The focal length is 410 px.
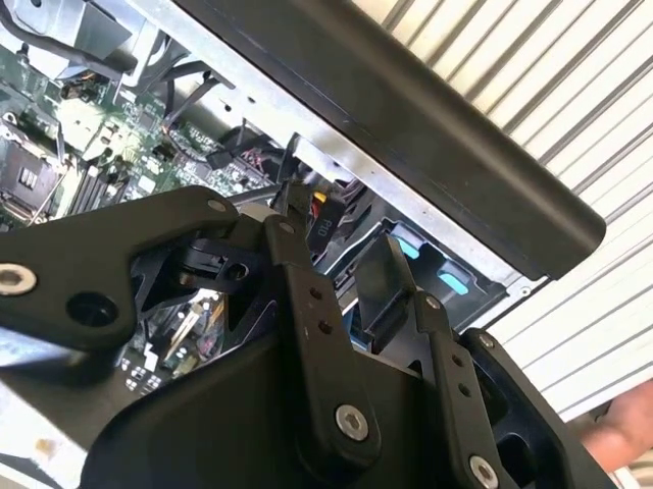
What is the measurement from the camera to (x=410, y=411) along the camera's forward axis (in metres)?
0.081

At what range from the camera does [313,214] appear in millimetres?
145

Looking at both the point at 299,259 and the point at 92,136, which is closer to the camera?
the point at 299,259

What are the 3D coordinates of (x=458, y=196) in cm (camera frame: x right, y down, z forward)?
(5.5, -2.0, 16.5)

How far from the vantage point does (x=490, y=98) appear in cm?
30.1

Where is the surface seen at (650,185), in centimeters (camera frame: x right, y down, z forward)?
(25.4, -4.5, 31.2)

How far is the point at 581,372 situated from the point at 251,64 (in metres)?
0.439

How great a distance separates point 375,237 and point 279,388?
0.456ft

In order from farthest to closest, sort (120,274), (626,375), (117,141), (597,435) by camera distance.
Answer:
(597,435)
(626,375)
(117,141)
(120,274)

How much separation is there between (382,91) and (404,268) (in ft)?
0.223

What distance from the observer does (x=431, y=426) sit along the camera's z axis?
77 mm

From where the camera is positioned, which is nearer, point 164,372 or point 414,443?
point 414,443

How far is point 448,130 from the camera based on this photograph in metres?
0.156

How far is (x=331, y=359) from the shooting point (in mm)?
74

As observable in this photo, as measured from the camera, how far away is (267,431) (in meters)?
0.064

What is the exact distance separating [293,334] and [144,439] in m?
0.031

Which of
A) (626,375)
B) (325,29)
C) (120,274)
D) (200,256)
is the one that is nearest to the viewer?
(120,274)

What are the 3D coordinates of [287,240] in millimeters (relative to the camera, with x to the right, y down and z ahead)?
(-10, -1, 112)

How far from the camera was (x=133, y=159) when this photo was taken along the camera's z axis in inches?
13.69

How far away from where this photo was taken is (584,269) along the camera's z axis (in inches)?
13.99

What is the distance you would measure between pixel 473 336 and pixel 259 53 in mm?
125

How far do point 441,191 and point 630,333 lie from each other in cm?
34.0

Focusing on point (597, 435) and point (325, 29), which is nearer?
point (325, 29)
